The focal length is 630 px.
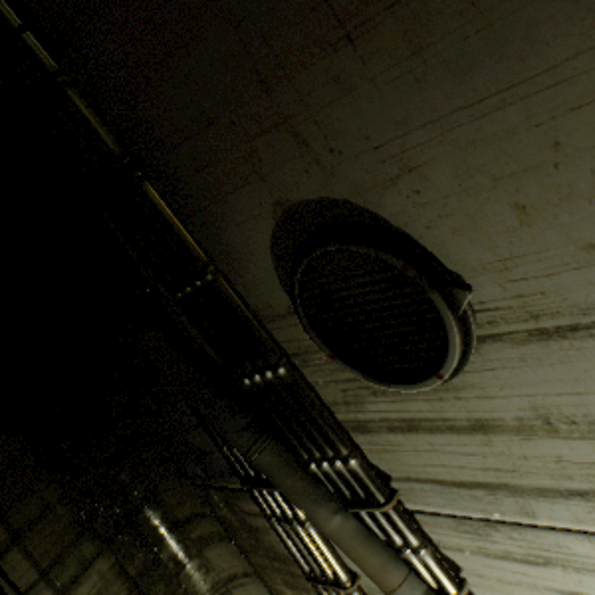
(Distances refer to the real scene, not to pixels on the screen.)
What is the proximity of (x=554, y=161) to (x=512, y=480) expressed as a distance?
1562 millimetres

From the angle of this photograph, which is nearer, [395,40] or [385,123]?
[395,40]

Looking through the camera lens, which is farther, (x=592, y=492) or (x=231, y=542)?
(x=231, y=542)

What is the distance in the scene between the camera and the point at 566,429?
264 cm

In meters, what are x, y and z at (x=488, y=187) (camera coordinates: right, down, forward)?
(0.62, -0.38, 2.18)

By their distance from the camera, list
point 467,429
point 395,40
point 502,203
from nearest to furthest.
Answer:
point 395,40 < point 502,203 < point 467,429

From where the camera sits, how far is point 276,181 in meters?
2.69

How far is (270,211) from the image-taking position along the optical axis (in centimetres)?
282

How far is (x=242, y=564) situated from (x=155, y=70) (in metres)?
4.21

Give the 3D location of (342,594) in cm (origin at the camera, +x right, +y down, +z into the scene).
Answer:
(25, 190, 444)

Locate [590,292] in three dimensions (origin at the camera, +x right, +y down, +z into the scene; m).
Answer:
(0.94, -0.04, 2.23)

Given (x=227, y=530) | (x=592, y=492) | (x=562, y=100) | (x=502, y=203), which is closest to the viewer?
(x=562, y=100)

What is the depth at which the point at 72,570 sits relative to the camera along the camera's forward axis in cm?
483

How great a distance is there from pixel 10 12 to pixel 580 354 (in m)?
2.89

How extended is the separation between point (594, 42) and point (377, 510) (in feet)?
8.19

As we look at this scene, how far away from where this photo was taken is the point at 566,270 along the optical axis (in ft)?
7.29

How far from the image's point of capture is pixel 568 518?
2943mm

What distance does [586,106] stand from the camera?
1864 mm

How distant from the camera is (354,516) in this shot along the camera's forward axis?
12.0ft

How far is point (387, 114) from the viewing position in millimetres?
2211

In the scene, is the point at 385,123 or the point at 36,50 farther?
the point at 36,50

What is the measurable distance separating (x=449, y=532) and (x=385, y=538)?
0.35 meters

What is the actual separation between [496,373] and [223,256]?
4.52 ft
